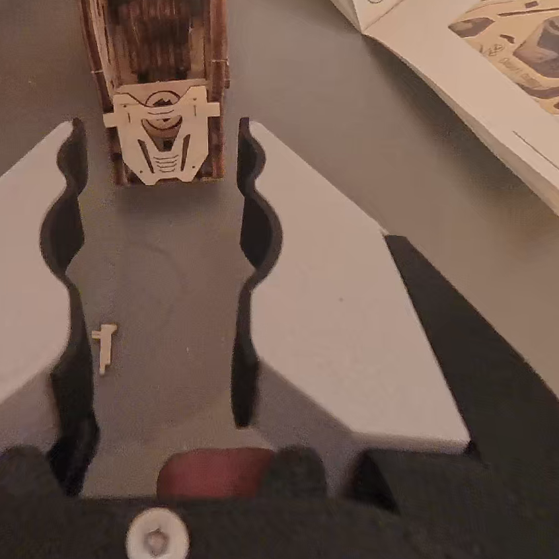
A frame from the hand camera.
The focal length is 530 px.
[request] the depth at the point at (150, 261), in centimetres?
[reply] 18.3 cm
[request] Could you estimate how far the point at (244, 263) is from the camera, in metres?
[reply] 0.187 m
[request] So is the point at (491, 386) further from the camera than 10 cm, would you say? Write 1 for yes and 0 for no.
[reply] 0
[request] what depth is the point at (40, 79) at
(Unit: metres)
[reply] 0.171 m
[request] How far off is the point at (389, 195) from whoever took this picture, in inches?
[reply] 7.5 in
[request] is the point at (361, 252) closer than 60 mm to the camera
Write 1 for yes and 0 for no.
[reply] 0
